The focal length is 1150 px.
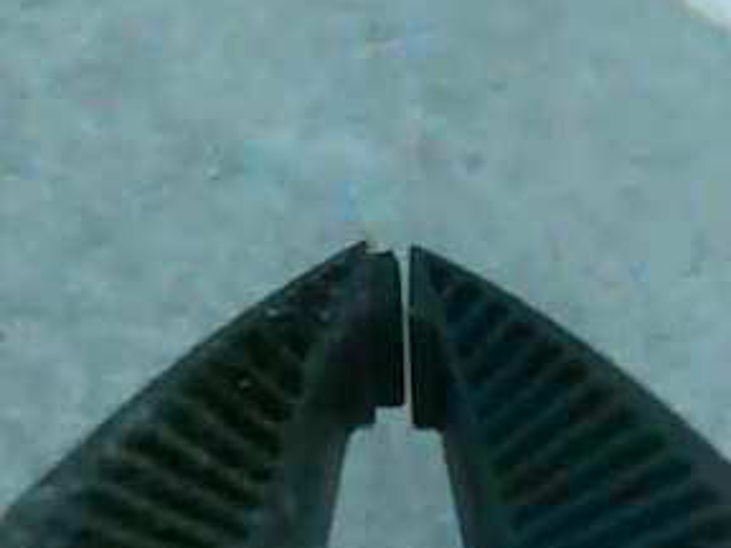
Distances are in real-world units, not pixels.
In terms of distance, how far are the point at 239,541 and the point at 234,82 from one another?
0.926 feet

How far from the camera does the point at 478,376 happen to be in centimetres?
11.5

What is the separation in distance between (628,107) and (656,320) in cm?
8.9

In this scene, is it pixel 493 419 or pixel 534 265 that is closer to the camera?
pixel 493 419

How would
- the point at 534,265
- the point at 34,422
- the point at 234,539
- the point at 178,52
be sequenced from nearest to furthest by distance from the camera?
the point at 234,539 → the point at 34,422 → the point at 178,52 → the point at 534,265

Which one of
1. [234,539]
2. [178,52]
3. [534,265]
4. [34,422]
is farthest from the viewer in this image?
[534,265]

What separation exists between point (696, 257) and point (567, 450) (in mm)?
387

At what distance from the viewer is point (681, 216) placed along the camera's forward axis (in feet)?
1.542

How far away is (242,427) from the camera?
4.28 inches

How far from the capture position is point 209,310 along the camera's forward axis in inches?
13.50

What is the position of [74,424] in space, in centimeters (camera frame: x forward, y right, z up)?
(31.6, -7.5, -3.8)

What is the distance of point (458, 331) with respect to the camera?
0.122 m

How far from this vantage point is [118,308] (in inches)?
12.90

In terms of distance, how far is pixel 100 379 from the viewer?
321 millimetres

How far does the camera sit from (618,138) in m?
0.459

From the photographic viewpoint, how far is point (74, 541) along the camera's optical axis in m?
0.094

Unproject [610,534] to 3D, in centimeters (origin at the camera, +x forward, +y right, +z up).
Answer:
(9.4, 2.0, -2.1)

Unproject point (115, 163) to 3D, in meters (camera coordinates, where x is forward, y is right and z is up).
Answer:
(0.335, -0.071, 0.032)

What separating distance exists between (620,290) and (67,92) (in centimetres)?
22.0

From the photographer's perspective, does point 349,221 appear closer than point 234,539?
No

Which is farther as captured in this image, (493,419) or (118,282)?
(118,282)

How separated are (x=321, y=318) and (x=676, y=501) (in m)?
0.045

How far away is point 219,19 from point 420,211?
3.68 inches
